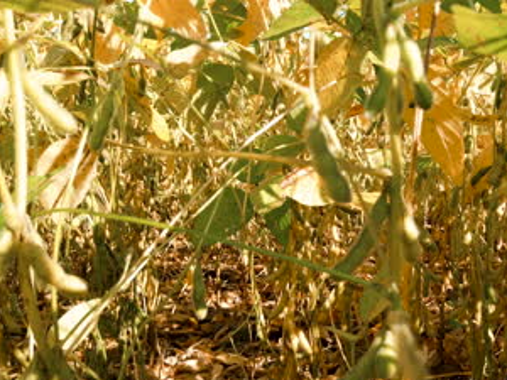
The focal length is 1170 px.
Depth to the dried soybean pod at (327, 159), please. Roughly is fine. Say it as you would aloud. Five hundred seventy-nine millimetres
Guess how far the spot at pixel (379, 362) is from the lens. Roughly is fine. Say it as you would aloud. Five hundred ninety-three millimetres
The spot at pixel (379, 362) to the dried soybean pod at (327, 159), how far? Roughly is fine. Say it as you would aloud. One hundred seven millimetres
